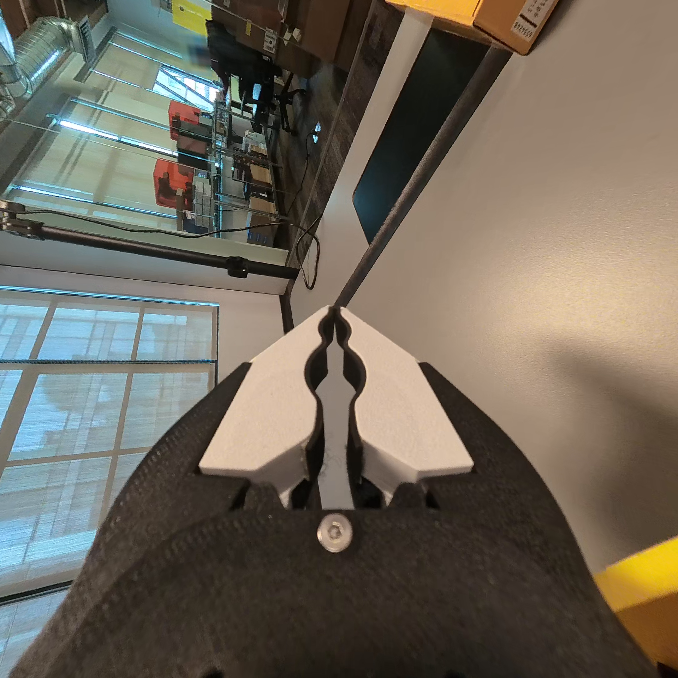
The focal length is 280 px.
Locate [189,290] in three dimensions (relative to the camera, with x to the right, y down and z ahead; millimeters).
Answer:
(-1638, -528, 3115)

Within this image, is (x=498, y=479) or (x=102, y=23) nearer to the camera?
(x=498, y=479)

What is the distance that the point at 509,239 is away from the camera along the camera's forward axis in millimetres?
174

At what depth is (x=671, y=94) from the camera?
0.378ft

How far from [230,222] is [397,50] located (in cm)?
389.2

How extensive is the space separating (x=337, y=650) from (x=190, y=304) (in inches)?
134.99

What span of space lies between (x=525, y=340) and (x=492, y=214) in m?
0.085

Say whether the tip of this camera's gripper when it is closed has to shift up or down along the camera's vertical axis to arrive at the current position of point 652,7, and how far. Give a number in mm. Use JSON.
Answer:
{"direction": "up", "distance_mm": 126}

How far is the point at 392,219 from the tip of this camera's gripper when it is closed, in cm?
17.4

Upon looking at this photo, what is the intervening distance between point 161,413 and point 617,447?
2.897 meters

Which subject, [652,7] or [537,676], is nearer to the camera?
[537,676]

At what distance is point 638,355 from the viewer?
121 millimetres

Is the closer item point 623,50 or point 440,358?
point 623,50

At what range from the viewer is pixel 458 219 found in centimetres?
21.0

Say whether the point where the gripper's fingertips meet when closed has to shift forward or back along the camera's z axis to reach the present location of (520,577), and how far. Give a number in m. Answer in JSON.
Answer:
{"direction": "back", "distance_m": 0.107}

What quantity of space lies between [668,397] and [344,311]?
13.3 centimetres

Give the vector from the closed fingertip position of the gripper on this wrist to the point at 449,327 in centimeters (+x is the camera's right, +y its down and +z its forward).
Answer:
(8.3, 0.7, 6.1)

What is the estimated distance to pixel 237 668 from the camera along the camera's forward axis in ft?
0.121

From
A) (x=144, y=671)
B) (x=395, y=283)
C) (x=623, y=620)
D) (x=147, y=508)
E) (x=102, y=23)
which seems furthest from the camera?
(x=102, y=23)

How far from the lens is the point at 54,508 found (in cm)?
189.3

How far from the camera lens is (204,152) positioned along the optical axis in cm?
375.2

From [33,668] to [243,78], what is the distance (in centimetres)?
417.0

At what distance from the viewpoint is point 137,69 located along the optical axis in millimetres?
4749

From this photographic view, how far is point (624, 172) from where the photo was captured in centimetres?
12.7

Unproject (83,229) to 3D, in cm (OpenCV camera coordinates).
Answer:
(-235.4, -101.5, 262.5)

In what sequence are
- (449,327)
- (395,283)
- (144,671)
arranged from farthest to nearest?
1. (395,283)
2. (449,327)
3. (144,671)

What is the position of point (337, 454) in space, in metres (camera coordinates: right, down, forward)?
(-0.003, 0.149, 0.368)
